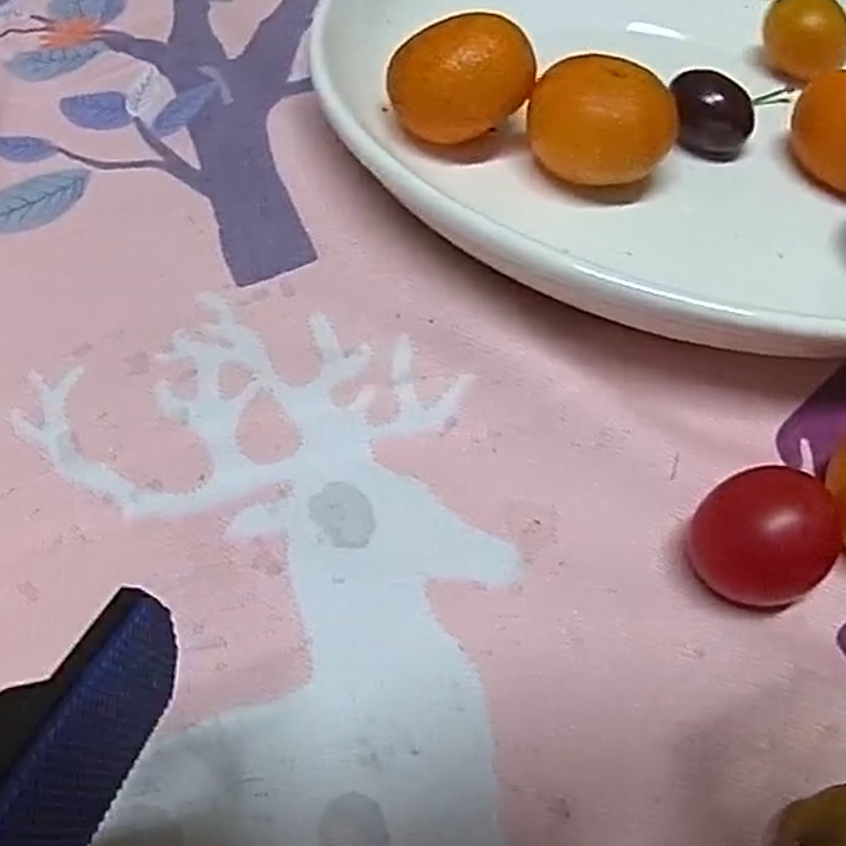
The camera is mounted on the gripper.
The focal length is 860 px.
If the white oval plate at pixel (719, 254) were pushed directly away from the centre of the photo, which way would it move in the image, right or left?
Right
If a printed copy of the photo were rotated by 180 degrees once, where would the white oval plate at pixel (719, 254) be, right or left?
Left
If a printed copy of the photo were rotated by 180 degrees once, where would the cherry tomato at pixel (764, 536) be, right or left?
Left
